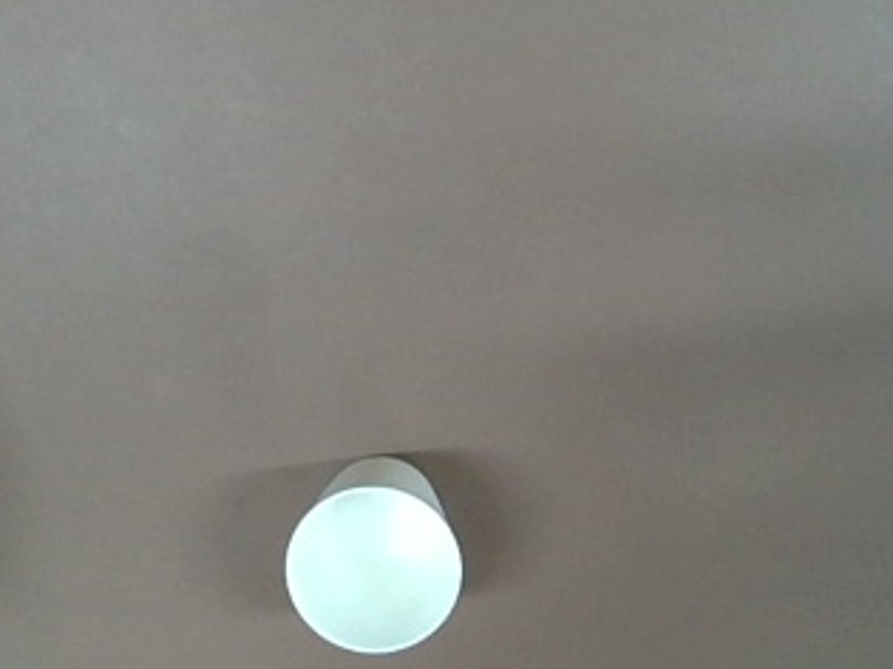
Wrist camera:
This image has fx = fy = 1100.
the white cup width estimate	8 centimetres.
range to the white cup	48 centimetres.
